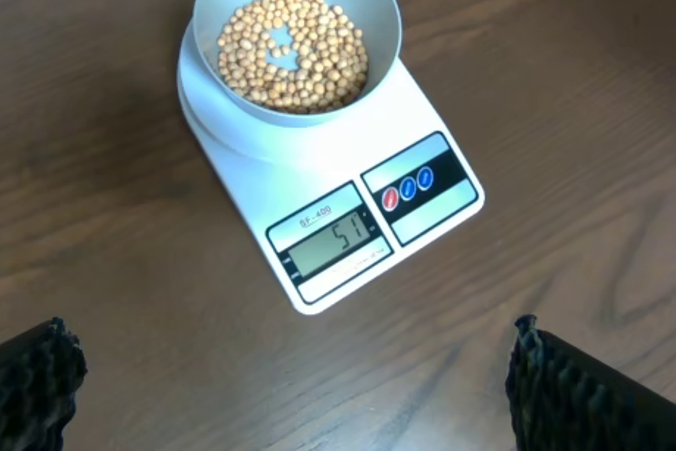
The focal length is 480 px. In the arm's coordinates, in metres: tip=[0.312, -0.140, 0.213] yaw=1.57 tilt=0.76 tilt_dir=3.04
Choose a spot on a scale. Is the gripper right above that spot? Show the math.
Scale: at (331, 174)
Spot straight below the gripper: (264, 342)
Gap right in the picture ≈ 0.040 m
Gap up in the picture ≈ 0.104 m
Picture right, in the arm's axes = (cos(yaw), sin(yaw)) = (cos(1.57), sin(1.57)) = (0.001, 1.000)
Picture up, in the arm's axes = (-sin(yaw), cos(yaw)) = (-1.000, 0.001)
Move = gap right × picture right + gap up × picture up = 0.040 × (0.001, 1.000) + 0.104 × (-1.000, 0.001) = (-0.104, 0.040) m
Goal = tip + move = (0.312, -0.140) + (-0.104, 0.040) = (0.208, -0.100) m
Distance to move = √((-0.104)² + 0.040²) = 0.111 m
Lined up (within 0.02 m)? 0.111 ≥ 0.02, so no
